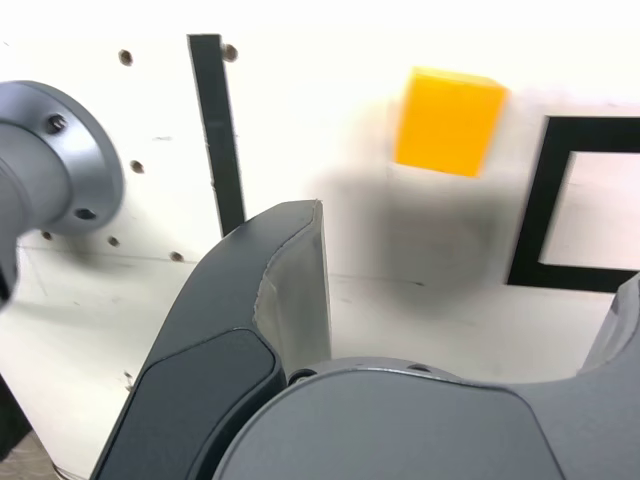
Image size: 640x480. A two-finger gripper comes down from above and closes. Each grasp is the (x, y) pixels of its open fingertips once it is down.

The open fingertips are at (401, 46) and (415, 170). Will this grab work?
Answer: Yes

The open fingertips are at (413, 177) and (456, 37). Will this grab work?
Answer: Yes

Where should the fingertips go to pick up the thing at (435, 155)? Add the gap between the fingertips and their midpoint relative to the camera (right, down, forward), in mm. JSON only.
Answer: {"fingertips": [[379, 103], [503, 124]], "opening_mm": 63, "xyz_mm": [63, -65, 198]}

